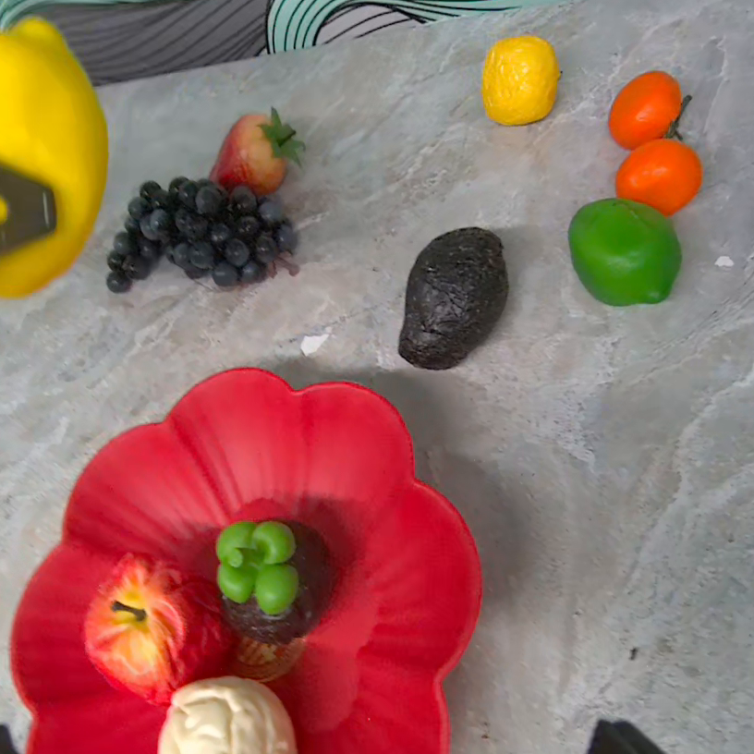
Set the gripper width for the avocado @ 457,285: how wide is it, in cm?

~5.5 centimeters

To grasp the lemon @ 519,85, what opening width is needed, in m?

~0.048 meters

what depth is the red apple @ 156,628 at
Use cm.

~29.7 centimeters

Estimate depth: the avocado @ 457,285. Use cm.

~34.6 centimeters

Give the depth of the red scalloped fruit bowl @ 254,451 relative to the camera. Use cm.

~38.1 centimeters

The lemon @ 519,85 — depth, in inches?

~16.4 inches

